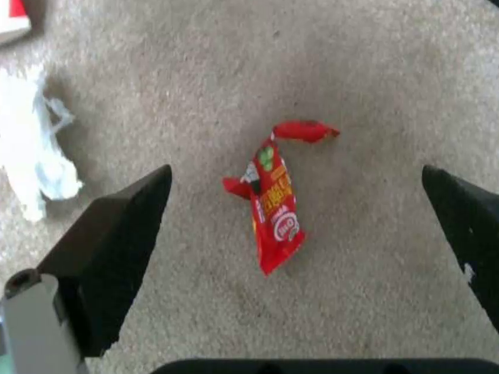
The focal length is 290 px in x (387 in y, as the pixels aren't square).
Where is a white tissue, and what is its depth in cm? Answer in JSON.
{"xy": [27, 148], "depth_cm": 24.0}
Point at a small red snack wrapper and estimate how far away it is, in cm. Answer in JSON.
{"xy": [271, 195], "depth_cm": 21.7}
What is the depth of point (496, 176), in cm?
22.5
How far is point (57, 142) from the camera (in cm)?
24.8
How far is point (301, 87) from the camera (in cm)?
25.9
